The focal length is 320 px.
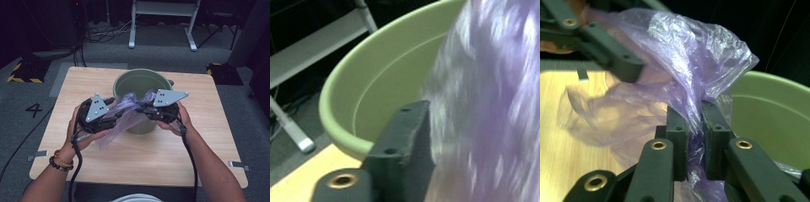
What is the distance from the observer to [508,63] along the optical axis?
0.106 m

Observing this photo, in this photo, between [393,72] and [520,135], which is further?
[393,72]

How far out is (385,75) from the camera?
0.309 meters

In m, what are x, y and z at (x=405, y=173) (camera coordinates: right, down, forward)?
(0.000, 0.017, 0.077)

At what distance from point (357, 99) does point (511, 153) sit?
197 mm

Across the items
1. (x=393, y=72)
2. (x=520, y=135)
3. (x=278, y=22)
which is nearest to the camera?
(x=520, y=135)

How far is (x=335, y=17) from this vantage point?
2194 mm

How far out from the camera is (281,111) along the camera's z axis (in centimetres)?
195.7

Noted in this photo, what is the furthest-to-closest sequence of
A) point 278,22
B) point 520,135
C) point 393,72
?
point 278,22, point 393,72, point 520,135

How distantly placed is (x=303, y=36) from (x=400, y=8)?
0.615m

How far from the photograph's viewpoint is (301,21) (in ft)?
6.877

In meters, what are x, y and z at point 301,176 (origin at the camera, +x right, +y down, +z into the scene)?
(-0.152, 0.115, 0.519)

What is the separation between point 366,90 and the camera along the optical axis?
290 millimetres

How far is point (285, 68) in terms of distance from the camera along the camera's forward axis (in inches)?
77.38

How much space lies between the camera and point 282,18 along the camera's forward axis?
203.7 centimetres

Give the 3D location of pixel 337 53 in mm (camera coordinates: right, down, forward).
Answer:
(-435, -312, 2318)

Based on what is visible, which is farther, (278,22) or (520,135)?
(278,22)

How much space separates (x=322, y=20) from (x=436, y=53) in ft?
6.397

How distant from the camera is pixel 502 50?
11.0 centimetres

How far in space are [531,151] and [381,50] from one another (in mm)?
233

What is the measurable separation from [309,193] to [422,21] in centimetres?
30.5

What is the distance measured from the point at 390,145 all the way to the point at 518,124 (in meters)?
0.040
